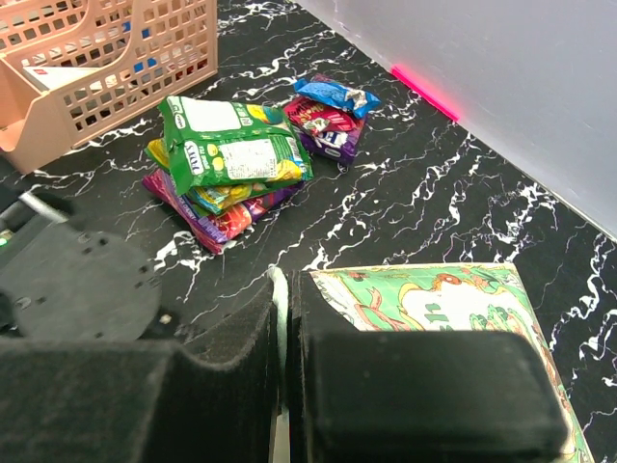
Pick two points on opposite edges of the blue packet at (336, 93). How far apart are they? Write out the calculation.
Actual span: about 11.0 cm
Edge pixels: (301, 80), (372, 108)
Span in the image = sqrt((372 - 301)^2 + (108 - 80)^2) = 76 px
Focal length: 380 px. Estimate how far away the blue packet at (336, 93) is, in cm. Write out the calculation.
Distance = focal length * actual span / span in the image = 380 * 11.0 / 76 = 55.0 cm
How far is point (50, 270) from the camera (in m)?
0.15
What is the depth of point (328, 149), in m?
0.54
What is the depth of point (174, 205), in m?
0.44
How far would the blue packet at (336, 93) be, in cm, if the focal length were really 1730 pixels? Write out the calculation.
Distance = focal length * actual span / span in the image = 1730 * 11.0 / 76 = 250.4 cm
